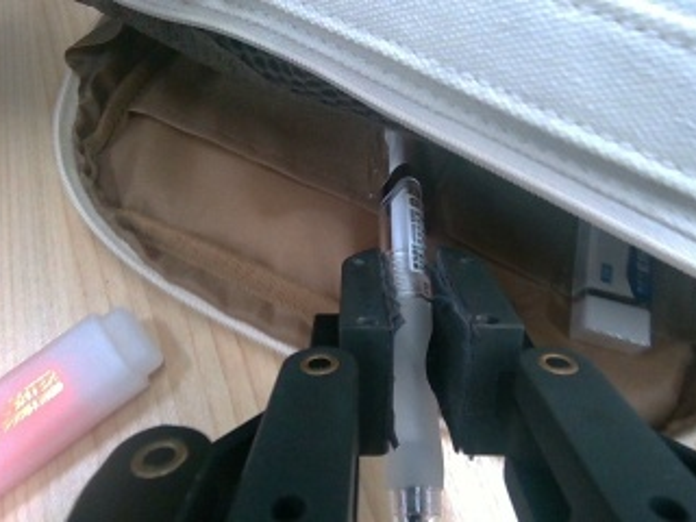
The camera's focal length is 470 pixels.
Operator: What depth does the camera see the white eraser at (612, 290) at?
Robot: Approx. 12.6 centimetres
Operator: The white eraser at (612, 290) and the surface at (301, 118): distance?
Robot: Approx. 11.2 centimetres
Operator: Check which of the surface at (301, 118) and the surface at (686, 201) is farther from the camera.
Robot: The surface at (301, 118)
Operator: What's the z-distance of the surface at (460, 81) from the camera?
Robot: Approx. 7.9 centimetres
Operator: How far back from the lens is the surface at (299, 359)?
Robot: Approx. 7.2 centimetres
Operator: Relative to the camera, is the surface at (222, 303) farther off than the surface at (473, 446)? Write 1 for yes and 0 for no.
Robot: 1
